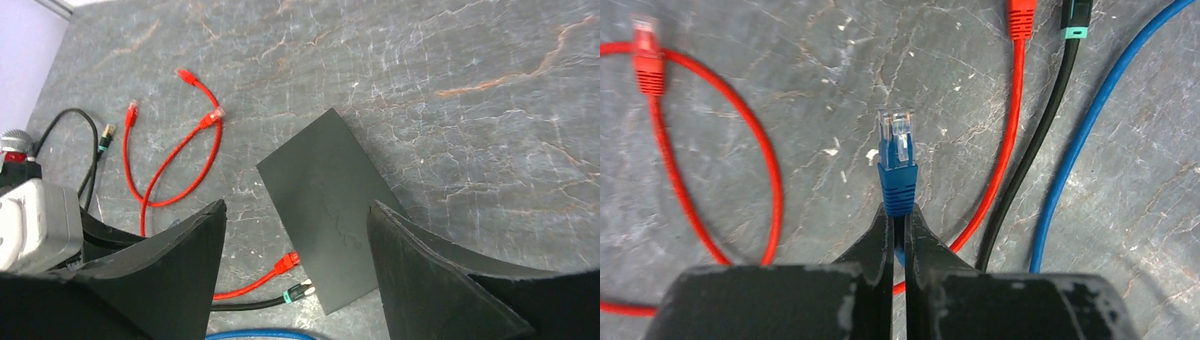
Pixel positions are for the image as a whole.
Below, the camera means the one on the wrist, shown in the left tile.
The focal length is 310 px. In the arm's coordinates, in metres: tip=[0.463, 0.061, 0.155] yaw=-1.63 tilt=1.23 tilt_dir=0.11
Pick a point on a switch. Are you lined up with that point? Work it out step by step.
Switch: at (329, 205)
Going straight down, the gripper lands at: (367, 234)
Error right in the picture ≈ -0.026 m
Error up in the picture ≈ 0.023 m
Picture right, in the arm's axes = (cos(yaw), sin(yaw)) = (cos(-1.63), sin(-1.63)) = (-0.059, -0.998)
Picture up, in the arm's axes = (-sin(yaw), cos(yaw)) = (0.998, -0.059)
Move = error right · picture right + error up · picture up = -0.026 · (-0.059, -0.998) + 0.023 · (0.998, -0.059) = (0.024, 0.025) m
New position = tip + move = (0.463, 0.061) + (0.024, 0.025) = (0.487, 0.086) m
Length of the move = √(0.024² + 0.025²) = 0.035 m
Lined up (within 0.02 m)? 0.035 ≥ 0.02, so no
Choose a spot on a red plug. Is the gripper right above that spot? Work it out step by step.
Red plug: at (286, 263)
Going straight down, the gripper lands at: (367, 234)
Error right in the picture ≈ -0.075 m
Error up in the picture ≈ -0.024 m
Picture right, in the arm's axes = (cos(yaw), sin(yaw)) = (cos(-1.63), sin(-1.63)) = (-0.059, -0.998)
Picture up, in the arm's axes = (-sin(yaw), cos(yaw)) = (0.998, -0.059)
Move = error right · picture right + error up · picture up = -0.075 · (-0.059, -0.998) + (-0.024) · (0.998, -0.059) = (-0.020, 0.076) m
New position = tip + move = (0.463, 0.061) + (-0.020, 0.076) = (0.443, 0.137) m
Length of the move = √((-0.020)² + 0.076²) = 0.079 m
Lined up (within 0.02 m)? 0.079 ≥ 0.02, so no
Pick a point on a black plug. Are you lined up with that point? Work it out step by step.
Black plug: at (300, 291)
Going straight down, the gripper lands at: (367, 234)
Error right in the picture ≈ -0.058 m
Error up in the picture ≈ -0.049 m
Picture right, in the arm's axes = (cos(yaw), sin(yaw)) = (cos(-1.63), sin(-1.63)) = (-0.059, -0.998)
Picture up, in the arm's axes = (-sin(yaw), cos(yaw)) = (0.998, -0.059)
Move = error right · picture right + error up · picture up = -0.058 · (-0.059, -0.998) + (-0.049) · (0.998, -0.059) = (-0.045, 0.061) m
New position = tip + move = (0.463, 0.061) + (-0.045, 0.061) = (0.418, 0.122) m
Length of the move = √((-0.045)² + 0.061²) = 0.076 m
Lined up (within 0.02 m)? 0.076 ≥ 0.02, so no
